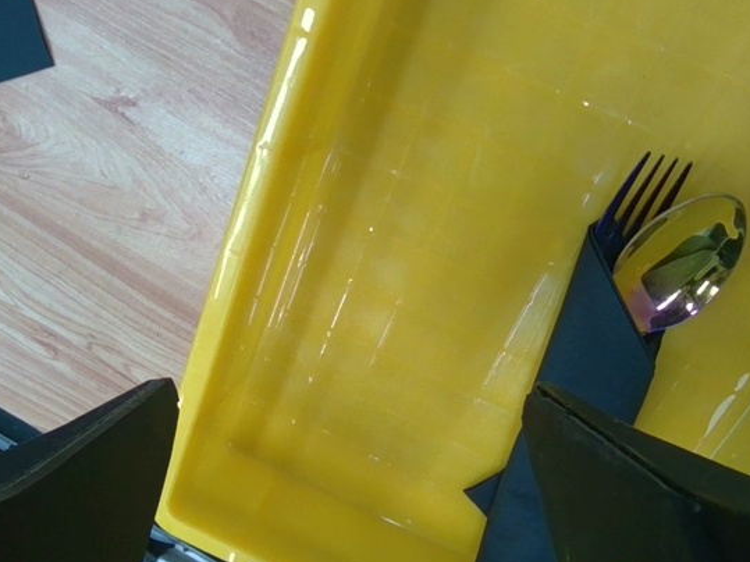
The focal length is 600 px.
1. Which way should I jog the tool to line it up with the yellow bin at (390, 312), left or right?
right
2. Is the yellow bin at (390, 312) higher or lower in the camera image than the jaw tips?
higher
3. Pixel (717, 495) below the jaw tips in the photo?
yes
